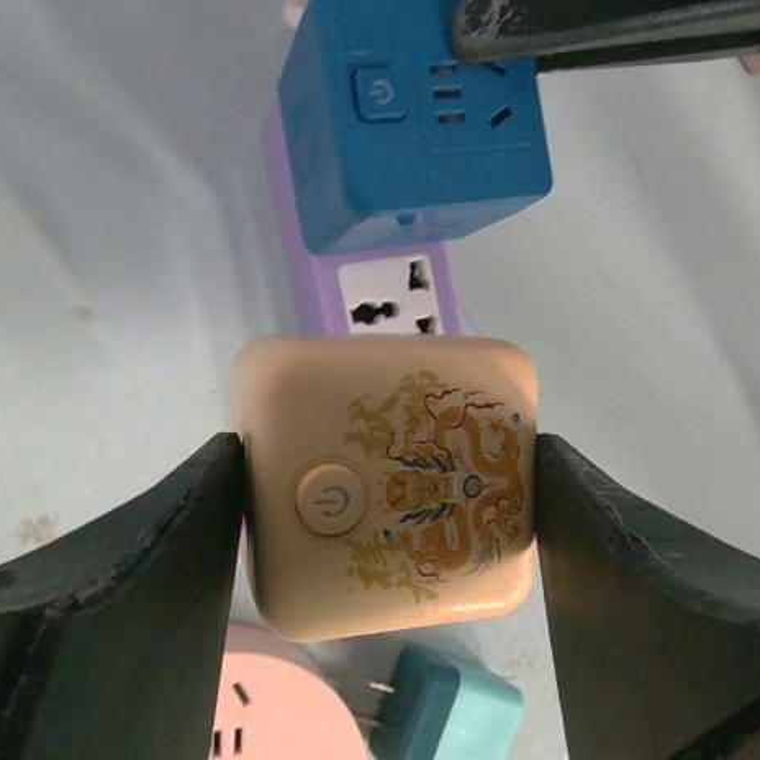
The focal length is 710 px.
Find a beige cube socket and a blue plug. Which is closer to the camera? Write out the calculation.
Beige cube socket: at (382, 420), depth: about 12.9 cm
Blue plug: at (416, 141), depth: about 17.8 cm
Compare the depths: 12.9 < 17.8
Closer to the camera: beige cube socket
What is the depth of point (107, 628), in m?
0.075
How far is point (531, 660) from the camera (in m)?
0.291
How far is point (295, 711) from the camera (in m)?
0.223
